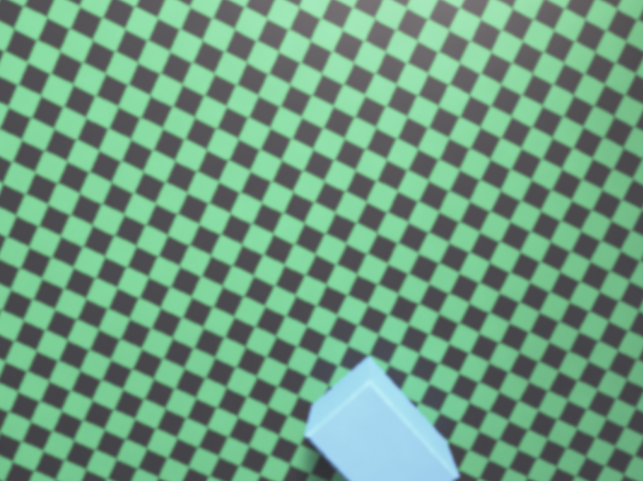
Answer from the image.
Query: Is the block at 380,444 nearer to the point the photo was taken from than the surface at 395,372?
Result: Yes.
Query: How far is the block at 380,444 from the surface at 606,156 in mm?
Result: 144 millimetres.
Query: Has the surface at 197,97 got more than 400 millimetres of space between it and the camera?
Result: No.
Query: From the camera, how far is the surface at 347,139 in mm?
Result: 287 millimetres.
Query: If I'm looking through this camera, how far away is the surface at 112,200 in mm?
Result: 293 millimetres.
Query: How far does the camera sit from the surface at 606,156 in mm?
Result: 282 millimetres.
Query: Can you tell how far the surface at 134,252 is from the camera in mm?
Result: 293 millimetres.
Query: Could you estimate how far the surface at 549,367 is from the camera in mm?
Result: 286 millimetres.
